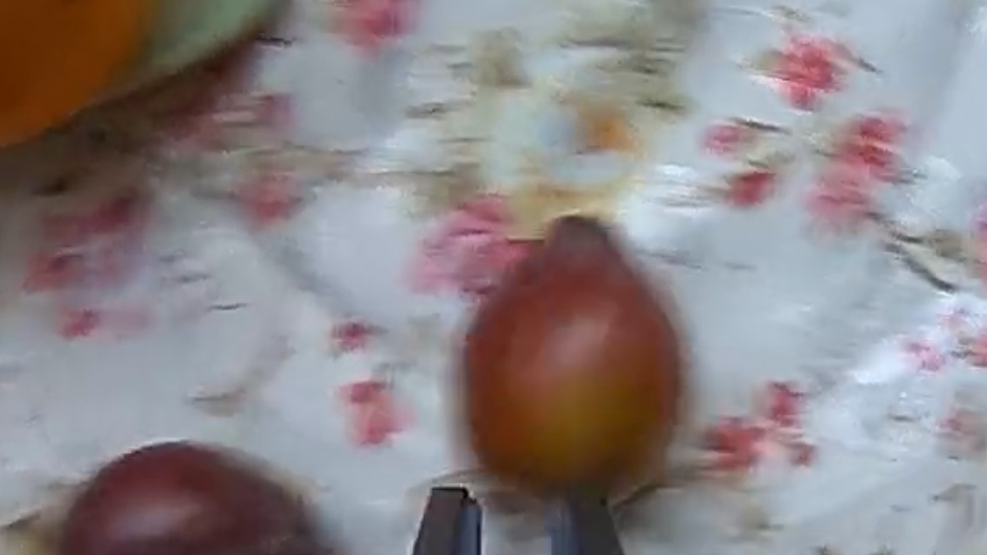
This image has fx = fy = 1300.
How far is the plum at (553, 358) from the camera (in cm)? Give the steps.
Real span ≈ 3.1 cm
Edges: (461, 358), (685, 358)
Span in pixels = 685 - 461 = 224 px
Depth = focal length × real span / span in pixels = 1300 × 3.1 / 224 = 18.0 cm
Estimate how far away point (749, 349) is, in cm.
19.8
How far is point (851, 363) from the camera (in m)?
0.196
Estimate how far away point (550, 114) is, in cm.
20.2
